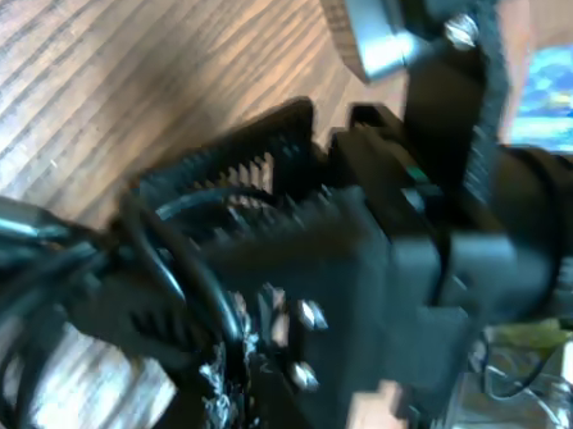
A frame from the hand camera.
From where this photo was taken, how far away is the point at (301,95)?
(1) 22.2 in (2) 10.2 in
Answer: 2
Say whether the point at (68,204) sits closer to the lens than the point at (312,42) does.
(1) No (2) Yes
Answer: 2
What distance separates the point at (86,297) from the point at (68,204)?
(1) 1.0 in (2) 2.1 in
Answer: 2
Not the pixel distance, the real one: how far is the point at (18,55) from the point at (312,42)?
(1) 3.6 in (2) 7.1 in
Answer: 2
